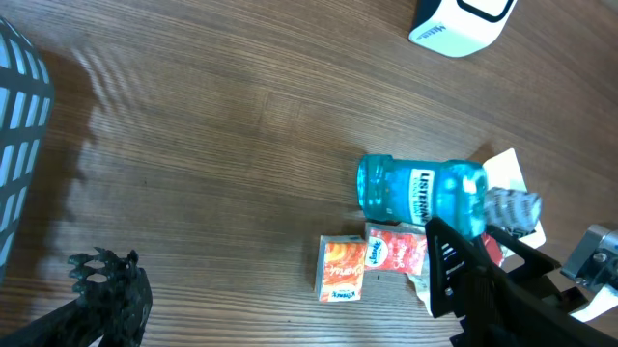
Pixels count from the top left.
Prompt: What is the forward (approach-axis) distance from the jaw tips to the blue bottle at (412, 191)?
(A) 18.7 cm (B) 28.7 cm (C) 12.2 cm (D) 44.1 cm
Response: (A) 18.7 cm

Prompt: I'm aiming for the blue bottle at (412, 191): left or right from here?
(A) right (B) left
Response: (A) right

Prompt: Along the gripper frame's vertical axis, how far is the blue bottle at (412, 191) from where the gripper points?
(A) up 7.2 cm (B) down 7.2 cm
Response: (B) down 7.2 cm

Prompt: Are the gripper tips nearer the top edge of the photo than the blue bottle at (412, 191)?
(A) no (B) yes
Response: (A) no

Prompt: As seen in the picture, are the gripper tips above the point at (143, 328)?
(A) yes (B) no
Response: (A) yes

